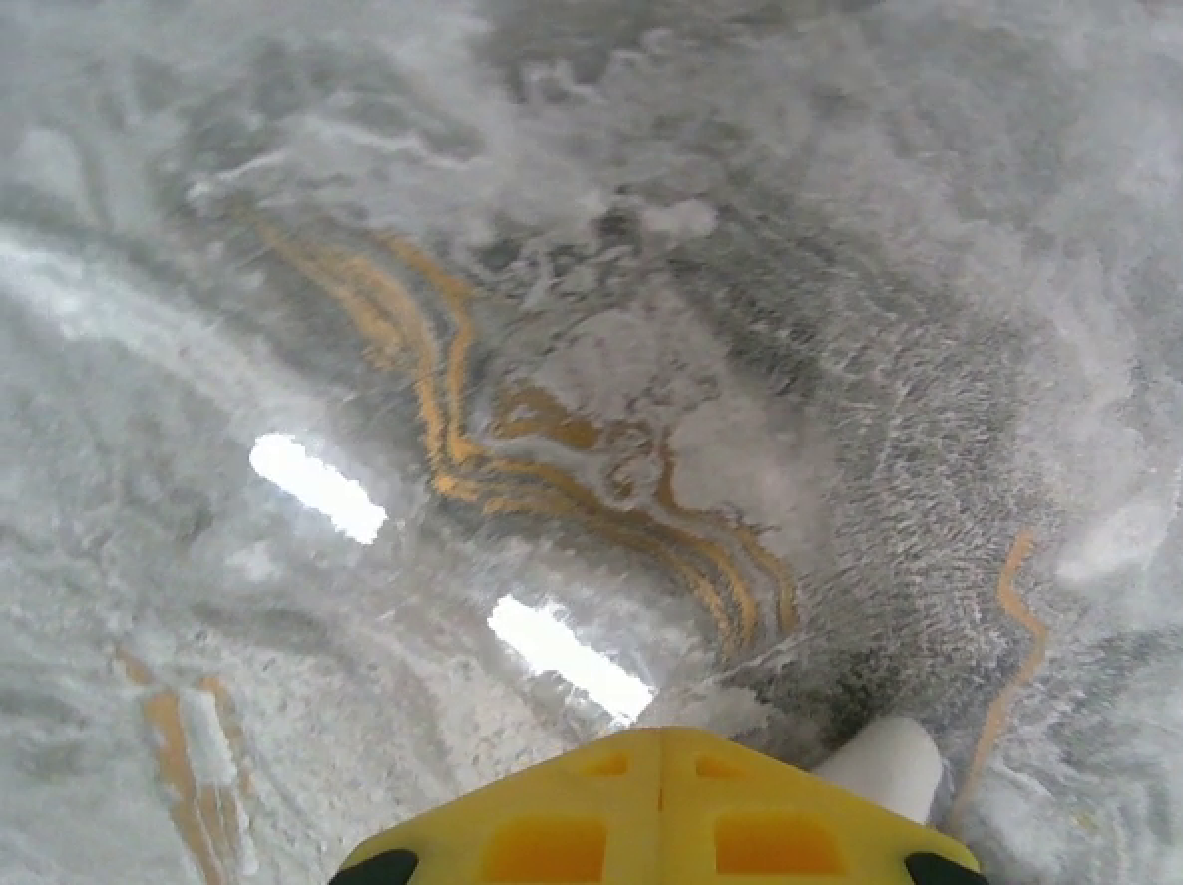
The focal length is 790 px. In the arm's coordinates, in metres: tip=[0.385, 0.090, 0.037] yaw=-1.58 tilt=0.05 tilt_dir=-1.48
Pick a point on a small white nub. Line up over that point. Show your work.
Small white nub: pixel (882, 762)
Where the gripper would land: (651, 666)
Error right in the picture ≈ 0.031 m
Error up in the picture ≈ -0.011 m
Picture right, in the arm's axes = (cos(yaw), sin(yaw)) = (cos(-1.58), sin(-1.58)) = (-0.009, -1.000)
Picture up, in the arm's axes = (-sin(yaw), cos(yaw)) = (1.000, -0.009)
Move = error right × picture right + error up × picture up = 0.031 × (-0.009, -1.000) + (-0.011) × (1.000, -0.009) = (-0.011, -0.031) m
Goal = tip + move = (0.385, 0.090) + (-0.011, -0.031) = (0.374, 0.059) m
Distance to move = √((-0.011)² + (-0.031)²) = 0.033 m
Lined up before the move (within 0.02 m)? 0.033 ≥ 0.02, so no
